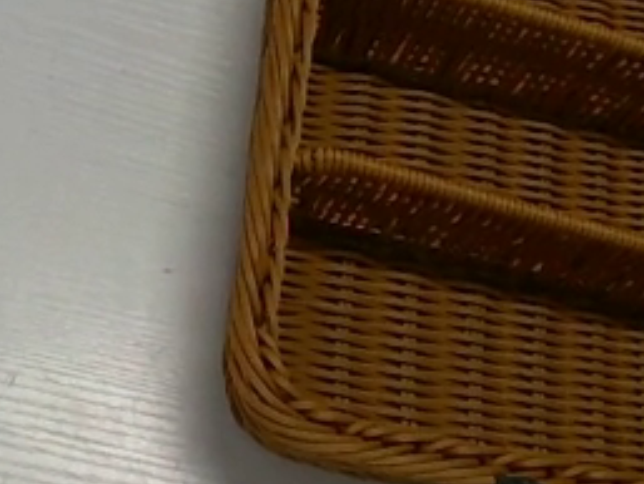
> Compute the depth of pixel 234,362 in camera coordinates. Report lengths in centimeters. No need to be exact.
32 centimeters
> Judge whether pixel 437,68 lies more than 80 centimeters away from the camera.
no
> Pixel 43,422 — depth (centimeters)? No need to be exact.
35 centimeters
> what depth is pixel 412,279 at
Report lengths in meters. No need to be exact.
0.41 meters
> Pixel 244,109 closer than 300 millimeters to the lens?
no
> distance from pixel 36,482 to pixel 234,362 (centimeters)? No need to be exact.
9 centimeters
